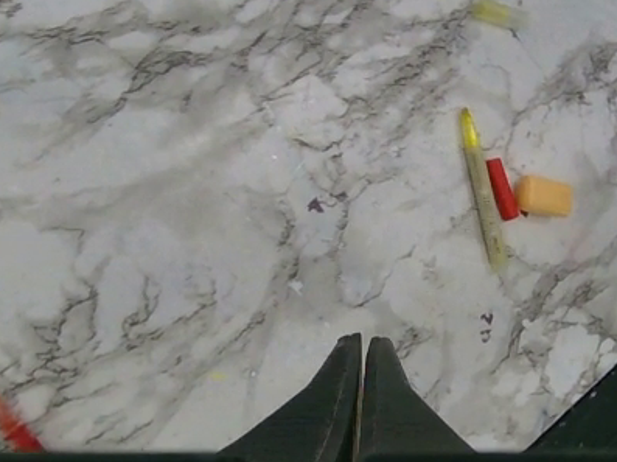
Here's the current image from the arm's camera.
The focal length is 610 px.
To grasp the orange cap located at [543, 195], what opening width is needed?
(A) 0.014 m (B) 0.042 m (C) 0.025 m
C
Depth-wise, which is further back, the stubby red cap located at [501, 189] or the red pen?
(A) the red pen (B) the stubby red cap
B
Which has the larger depth value, the orange cap located at [543, 195] or the marble worktop?
(A) the orange cap (B) the marble worktop
A
